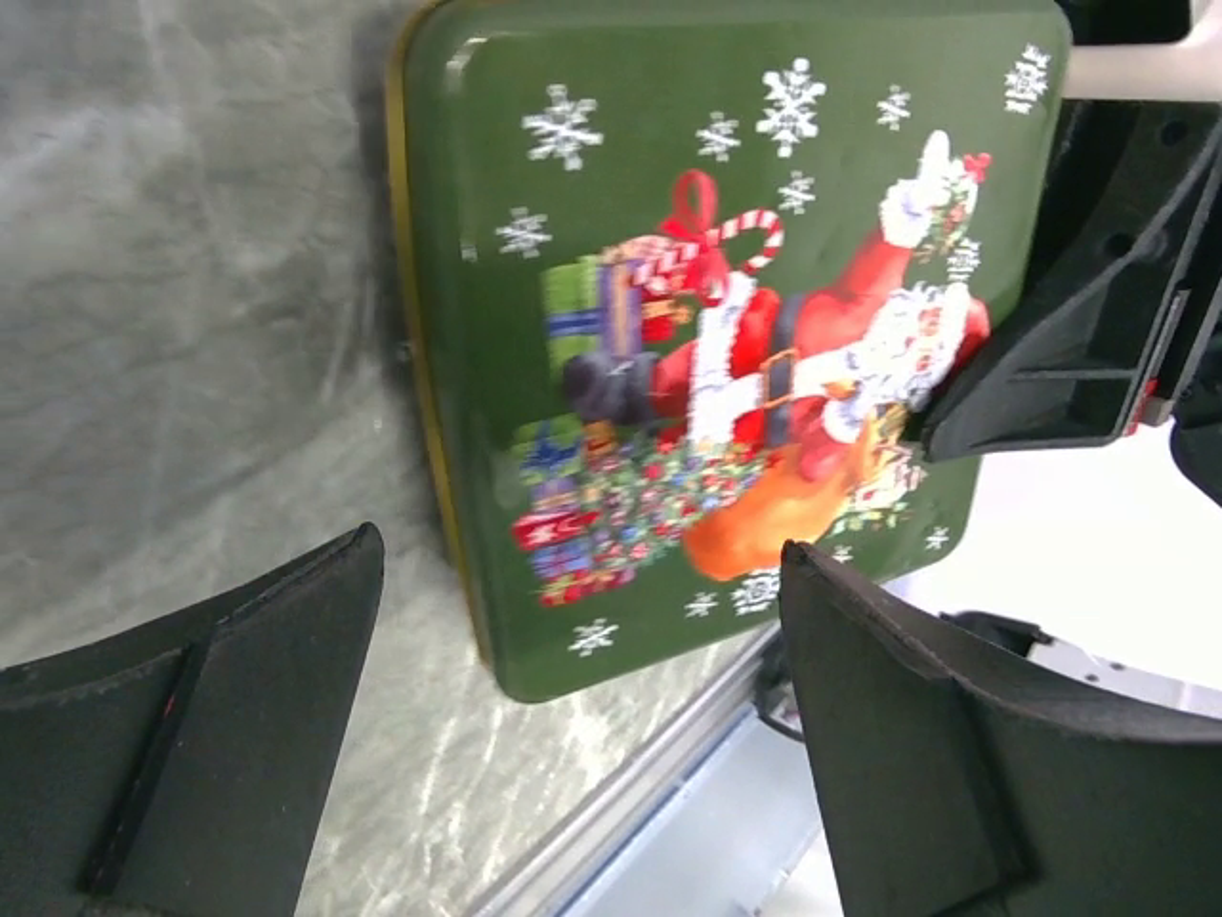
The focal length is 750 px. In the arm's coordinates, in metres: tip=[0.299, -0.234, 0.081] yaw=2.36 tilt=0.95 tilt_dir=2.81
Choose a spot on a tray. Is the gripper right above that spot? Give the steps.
Tray: pixel (711, 237)
Going straight down, the gripper lands at: (473, 499)
Error right in the image: about 0.050 m
Error up in the image: about 0.051 m
Image right, in the arm's axes = (cos(yaw), sin(yaw)) = (cos(2.36), sin(2.36)) = (-0.710, 0.704)
Image up, in the arm's axes = (-sin(yaw), cos(yaw)) = (-0.704, -0.710)
Move = error right * image right + error up * image up = 0.050 * (-0.710, 0.704) + 0.051 * (-0.704, -0.710) = (-0.071, -0.001) m
Goal = tip + move = (0.299, -0.234) + (-0.071, -0.001) = (0.228, -0.235) m
Distance to move = sqrt((-0.071)^2 + (-0.001)^2) = 0.071 m
Lined up (within 0.02 m)? 0.071 >= 0.02, so no
